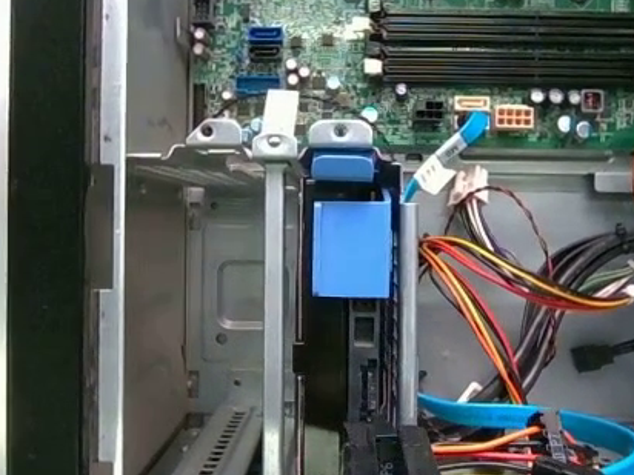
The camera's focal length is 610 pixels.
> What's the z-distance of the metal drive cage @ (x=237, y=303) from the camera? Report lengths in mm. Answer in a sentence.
From the viewpoint of this photo, the metal drive cage @ (x=237, y=303) is 323mm away.
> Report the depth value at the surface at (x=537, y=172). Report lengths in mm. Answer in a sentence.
The surface at (x=537, y=172) lies at roughly 308mm from the camera.
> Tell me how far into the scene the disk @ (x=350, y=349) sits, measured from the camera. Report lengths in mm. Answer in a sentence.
From the look of it, the disk @ (x=350, y=349) is 170mm from the camera.
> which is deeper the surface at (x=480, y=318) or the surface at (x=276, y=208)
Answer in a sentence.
In this photo, of the surface at (x=480, y=318) and the surface at (x=276, y=208), the more distant one is the surface at (x=480, y=318).
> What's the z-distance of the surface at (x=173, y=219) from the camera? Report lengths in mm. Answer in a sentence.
From the viewpoint of this photo, the surface at (x=173, y=219) is 293mm away.
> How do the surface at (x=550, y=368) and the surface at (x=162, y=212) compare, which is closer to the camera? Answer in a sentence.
From the camera's viewpoint, the closer of the surface at (x=550, y=368) and the surface at (x=162, y=212) is the surface at (x=162, y=212).
